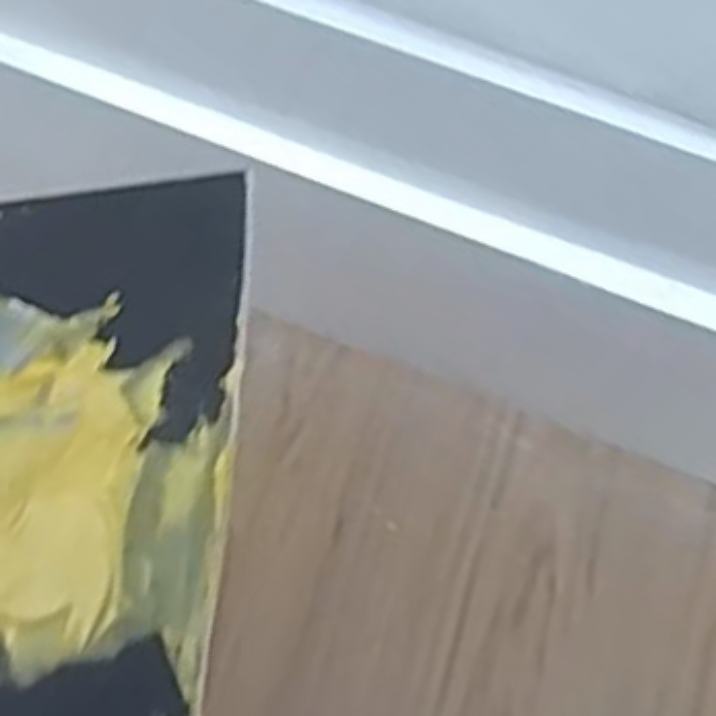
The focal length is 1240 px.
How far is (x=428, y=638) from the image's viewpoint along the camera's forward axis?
2.205 feet

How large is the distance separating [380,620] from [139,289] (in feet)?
1.327

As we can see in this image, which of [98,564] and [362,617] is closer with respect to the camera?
[98,564]

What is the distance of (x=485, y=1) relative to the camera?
1.366ft

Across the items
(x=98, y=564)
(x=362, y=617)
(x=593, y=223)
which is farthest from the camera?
(x=593, y=223)

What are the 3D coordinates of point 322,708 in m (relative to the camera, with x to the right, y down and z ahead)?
(-0.019, 0.180, 0.650)

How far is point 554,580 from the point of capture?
693 millimetres

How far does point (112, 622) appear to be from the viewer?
0.939ft

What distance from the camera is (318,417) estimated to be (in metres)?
0.701

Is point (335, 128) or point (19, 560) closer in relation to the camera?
point (19, 560)

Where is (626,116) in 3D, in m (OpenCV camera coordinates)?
(0.092, -0.084, 0.441)

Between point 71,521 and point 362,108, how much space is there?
2.231 feet

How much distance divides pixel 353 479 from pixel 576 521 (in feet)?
0.402

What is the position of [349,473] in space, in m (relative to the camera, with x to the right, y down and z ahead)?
(-0.005, 0.064, 0.695)

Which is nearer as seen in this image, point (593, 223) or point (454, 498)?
point (454, 498)

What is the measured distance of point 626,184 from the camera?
2.878ft

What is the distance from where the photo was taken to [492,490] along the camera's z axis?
2.309 feet

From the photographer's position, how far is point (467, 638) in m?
0.675

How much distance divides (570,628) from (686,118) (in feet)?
1.093

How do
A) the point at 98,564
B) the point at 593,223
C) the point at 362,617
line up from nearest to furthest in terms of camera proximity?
the point at 98,564 < the point at 362,617 < the point at 593,223

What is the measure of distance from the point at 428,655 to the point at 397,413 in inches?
5.20

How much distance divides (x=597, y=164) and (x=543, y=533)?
0.304 m

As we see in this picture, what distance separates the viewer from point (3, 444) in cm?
30.9
